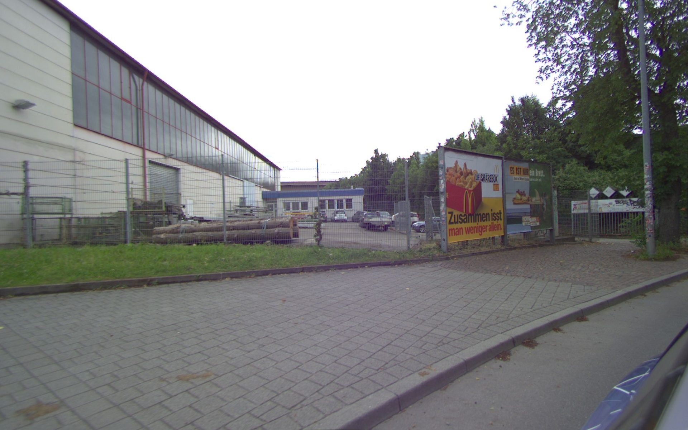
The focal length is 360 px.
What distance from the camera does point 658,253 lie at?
10.2 meters

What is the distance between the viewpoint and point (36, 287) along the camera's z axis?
18.6 ft

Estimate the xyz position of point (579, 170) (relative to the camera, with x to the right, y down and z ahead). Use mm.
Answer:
(18168, -2940, 26961)

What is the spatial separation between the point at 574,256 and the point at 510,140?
84.3 feet

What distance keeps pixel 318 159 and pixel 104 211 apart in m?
12.0

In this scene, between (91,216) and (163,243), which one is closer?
(163,243)

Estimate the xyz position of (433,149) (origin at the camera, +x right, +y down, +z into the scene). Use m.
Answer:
(13.04, -8.13, 49.44)

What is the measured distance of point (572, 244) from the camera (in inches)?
563

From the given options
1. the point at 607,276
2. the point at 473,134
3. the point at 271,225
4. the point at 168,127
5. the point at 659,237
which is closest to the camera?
the point at 607,276

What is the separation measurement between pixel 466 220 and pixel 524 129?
25.6 meters

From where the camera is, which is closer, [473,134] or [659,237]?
[659,237]

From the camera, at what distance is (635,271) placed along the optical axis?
8.06 meters

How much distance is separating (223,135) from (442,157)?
2784 centimetres

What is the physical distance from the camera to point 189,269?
685 centimetres

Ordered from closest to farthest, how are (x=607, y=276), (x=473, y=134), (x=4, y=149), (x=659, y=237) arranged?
1. (x=607, y=276)
2. (x=4, y=149)
3. (x=659, y=237)
4. (x=473, y=134)

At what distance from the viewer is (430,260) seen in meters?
9.22

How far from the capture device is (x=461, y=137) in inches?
1776

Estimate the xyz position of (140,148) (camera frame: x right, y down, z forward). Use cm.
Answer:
(-1072, -325, 1914)

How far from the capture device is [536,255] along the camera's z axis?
10.4m

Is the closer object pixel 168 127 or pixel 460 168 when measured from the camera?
pixel 460 168

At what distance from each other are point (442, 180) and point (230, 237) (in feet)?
20.2

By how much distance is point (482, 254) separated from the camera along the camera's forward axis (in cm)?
1056

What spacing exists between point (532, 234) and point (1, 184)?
18990 millimetres
